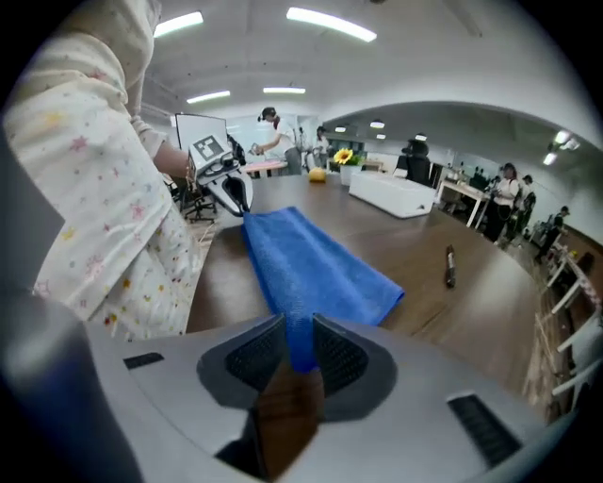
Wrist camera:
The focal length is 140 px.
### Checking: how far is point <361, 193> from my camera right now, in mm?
approx. 479 mm

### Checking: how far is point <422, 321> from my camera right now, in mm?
approx. 128 mm

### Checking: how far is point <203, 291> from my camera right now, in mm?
approx. 170 mm

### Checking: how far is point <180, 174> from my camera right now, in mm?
approx. 305 mm

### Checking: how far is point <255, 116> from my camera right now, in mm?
approx. 3545 mm

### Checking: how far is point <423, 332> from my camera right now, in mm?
approx. 117 mm

